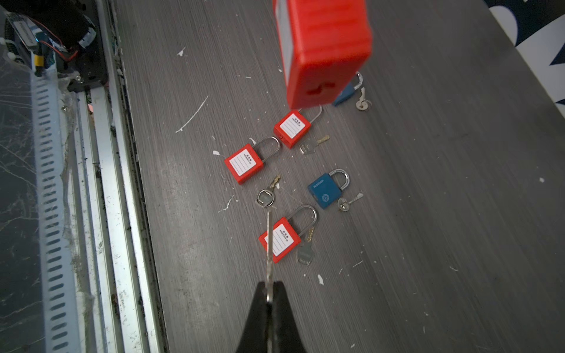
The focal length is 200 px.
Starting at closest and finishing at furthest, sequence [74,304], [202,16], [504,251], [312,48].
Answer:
[312,48], [74,304], [504,251], [202,16]

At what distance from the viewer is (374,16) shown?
38.4 cm

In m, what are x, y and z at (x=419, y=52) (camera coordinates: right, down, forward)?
(0.278, -0.218, 0.367)

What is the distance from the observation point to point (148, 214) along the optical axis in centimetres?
28.7

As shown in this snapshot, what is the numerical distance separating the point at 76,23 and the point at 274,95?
0.33 m

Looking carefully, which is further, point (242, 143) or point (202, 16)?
point (202, 16)

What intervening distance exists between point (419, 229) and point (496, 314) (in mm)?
135

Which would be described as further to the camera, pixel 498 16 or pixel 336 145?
pixel 498 16

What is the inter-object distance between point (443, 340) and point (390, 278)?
0.303ft

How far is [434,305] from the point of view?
0.27 metres

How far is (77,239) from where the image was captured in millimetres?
271

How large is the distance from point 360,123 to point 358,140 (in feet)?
0.10

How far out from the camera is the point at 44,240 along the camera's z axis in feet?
0.89

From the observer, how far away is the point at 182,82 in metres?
0.34

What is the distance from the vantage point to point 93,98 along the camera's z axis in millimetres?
326

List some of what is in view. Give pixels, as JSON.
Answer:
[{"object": "thin key", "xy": [268, 244]}]

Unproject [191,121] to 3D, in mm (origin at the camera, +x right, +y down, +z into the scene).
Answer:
(-127, -86, 323)

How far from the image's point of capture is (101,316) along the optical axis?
0.827ft
